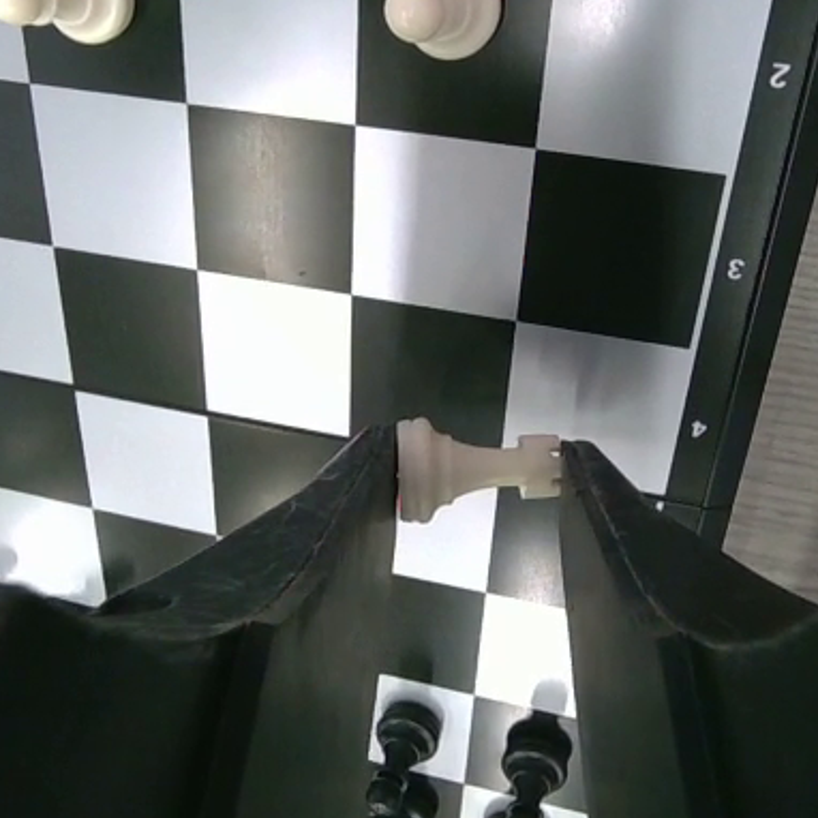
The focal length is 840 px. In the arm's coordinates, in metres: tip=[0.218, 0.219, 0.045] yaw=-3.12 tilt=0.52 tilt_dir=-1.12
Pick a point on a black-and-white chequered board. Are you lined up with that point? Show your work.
Black-and-white chequered board: pixel (118, 281)
Where the gripper would land: (475, 457)
Offset right in the picture ≈ -0.078 m
Offset up in the picture ≈ 0.024 m
Picture right, in the arm's axes = (cos(yaw), sin(yaw)) = (cos(-3.12), sin(-3.12)) = (-1.000, -0.022)
Picture up, in the arm's axes = (-sin(yaw), cos(yaw)) = (0.022, -1.000)
Move = offset right · picture right + offset up · picture up = -0.078 · (-1.000, -0.022) + 0.024 · (0.022, -1.000) = (0.079, -0.022) m
Goal = tip + move = (0.218, 0.219) + (0.079, -0.022) = (0.297, 0.197) m
Length of the move = √(0.079² + (-0.022)²) = 0.082 m
Lined up (within 0.02 m)? 0.082 ≥ 0.02, so no
